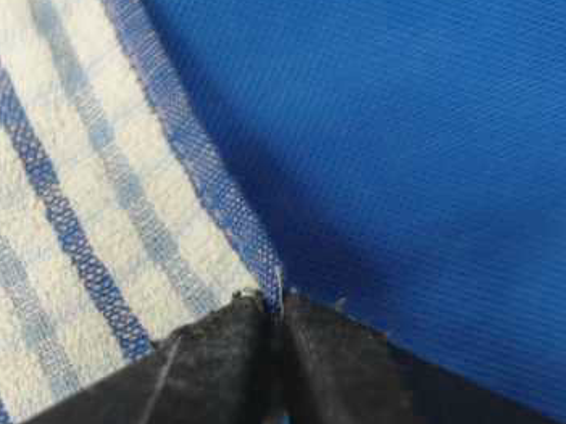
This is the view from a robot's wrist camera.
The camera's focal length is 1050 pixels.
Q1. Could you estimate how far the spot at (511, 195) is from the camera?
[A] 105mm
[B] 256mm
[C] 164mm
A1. C

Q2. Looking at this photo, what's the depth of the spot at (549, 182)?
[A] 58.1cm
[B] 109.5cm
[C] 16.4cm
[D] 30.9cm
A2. C

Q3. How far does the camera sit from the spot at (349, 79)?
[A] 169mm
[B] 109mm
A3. A

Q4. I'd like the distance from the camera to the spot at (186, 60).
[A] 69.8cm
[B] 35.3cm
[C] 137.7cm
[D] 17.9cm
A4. D

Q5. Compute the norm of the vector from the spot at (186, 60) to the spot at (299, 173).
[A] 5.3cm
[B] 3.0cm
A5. B

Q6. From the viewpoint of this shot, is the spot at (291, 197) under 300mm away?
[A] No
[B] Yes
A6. B

